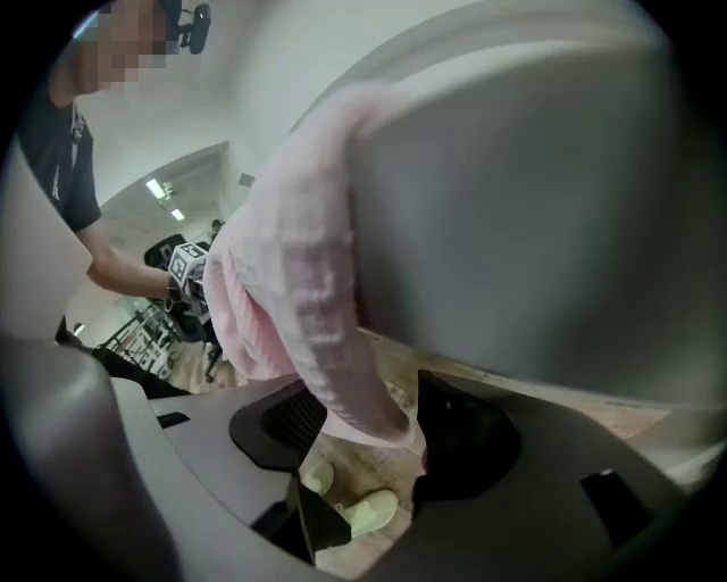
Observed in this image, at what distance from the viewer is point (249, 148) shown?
143.9 cm
